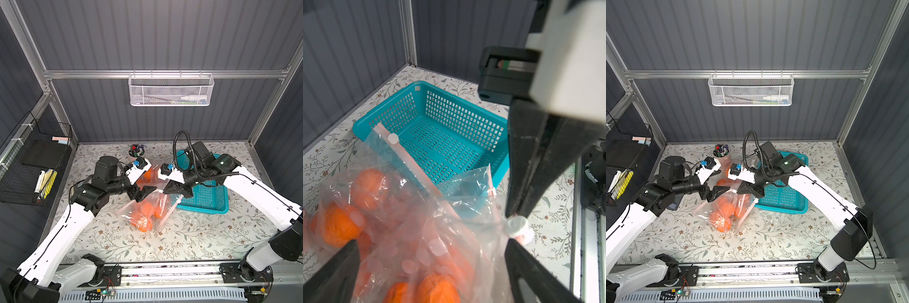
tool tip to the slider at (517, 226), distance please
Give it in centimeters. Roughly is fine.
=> about 7 centimeters
